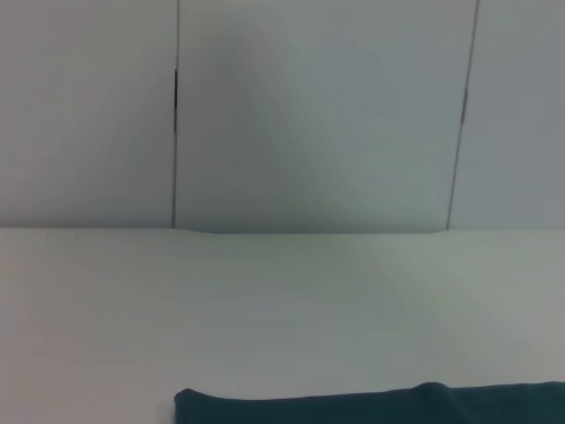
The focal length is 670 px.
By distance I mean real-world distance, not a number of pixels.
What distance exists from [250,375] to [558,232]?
0.688 metres

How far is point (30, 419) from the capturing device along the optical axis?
17.01 inches

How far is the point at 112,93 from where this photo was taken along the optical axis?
0.834 meters

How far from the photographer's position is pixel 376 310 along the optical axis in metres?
0.663

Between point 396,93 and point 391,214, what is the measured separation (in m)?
0.171

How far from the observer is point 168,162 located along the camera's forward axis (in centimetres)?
87.0

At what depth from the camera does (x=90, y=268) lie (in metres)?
0.718

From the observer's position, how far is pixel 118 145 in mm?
850

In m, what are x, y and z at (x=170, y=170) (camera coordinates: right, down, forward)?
(-0.145, -0.054, 0.874)

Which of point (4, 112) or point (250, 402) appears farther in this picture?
point (4, 112)

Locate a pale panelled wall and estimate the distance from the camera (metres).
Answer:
(319, 92), 0.894 metres

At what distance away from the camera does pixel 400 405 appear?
0.479 m

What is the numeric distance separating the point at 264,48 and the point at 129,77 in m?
0.173

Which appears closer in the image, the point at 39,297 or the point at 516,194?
the point at 39,297

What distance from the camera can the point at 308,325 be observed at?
0.614 meters

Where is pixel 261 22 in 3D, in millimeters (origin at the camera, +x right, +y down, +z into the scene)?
(-27, -239, 854)

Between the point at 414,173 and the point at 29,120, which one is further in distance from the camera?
the point at 414,173

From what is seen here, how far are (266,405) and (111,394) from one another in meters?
0.109
